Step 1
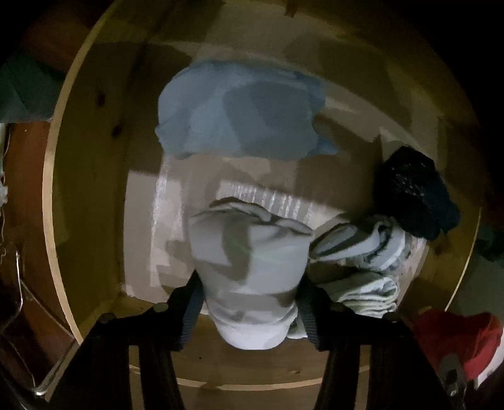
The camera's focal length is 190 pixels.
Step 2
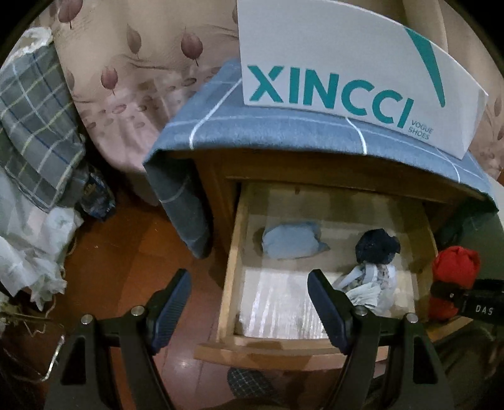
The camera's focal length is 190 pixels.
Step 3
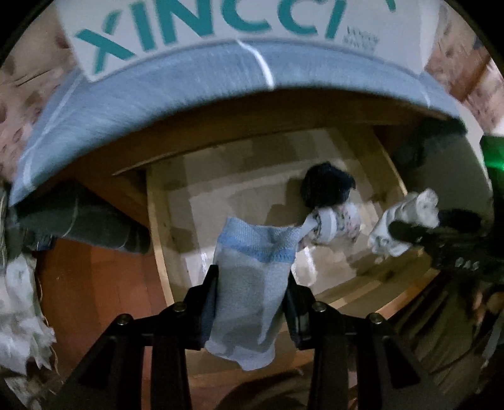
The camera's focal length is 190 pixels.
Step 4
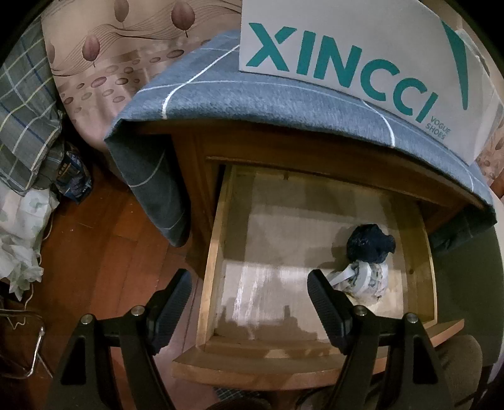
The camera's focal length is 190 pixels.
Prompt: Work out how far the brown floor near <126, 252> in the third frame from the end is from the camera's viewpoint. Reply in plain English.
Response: The camera is separated from the brown floor near <126, 252> in the third frame from the end by 0.601 m.

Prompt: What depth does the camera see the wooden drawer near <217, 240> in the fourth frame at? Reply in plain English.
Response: The wooden drawer near <217, 240> in the fourth frame is at a depth of 0.213 m.

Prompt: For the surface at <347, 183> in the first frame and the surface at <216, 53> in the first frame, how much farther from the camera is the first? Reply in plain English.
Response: Subtracting the depth of the surface at <216, 53> in the first frame from that of the surface at <347, 183> in the first frame gives 0.036 m.

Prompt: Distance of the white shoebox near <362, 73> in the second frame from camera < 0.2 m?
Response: Yes.

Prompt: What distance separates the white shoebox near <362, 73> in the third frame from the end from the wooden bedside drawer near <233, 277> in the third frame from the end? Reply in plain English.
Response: The estimated distance from the wooden bedside drawer near <233, 277> in the third frame from the end to the white shoebox near <362, 73> in the third frame from the end is 0.255 m.

